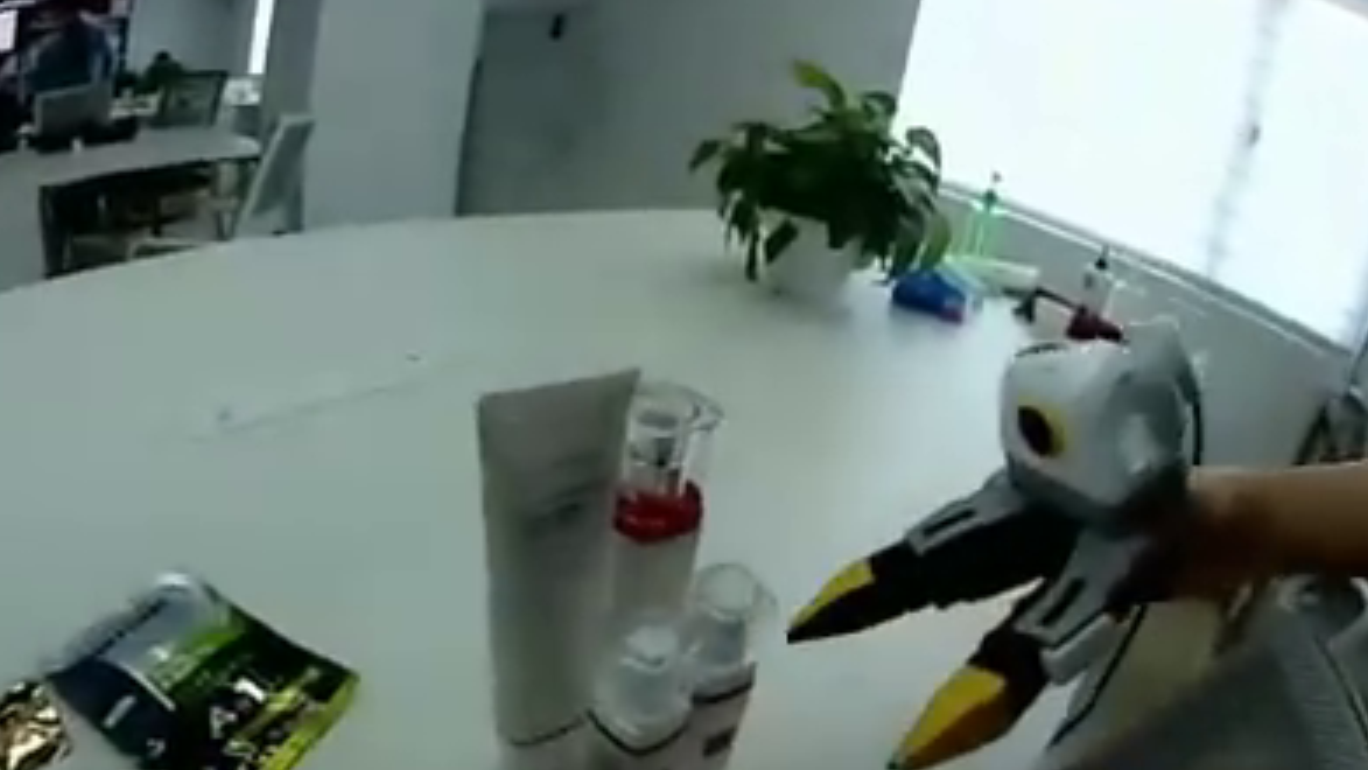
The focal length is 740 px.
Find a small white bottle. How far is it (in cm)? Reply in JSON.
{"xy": [638, 736], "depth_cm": 23.1}
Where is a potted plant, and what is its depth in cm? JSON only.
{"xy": [830, 194], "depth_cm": 97.6}
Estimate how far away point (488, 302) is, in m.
0.84
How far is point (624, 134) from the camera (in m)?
3.06
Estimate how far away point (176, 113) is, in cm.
266.0
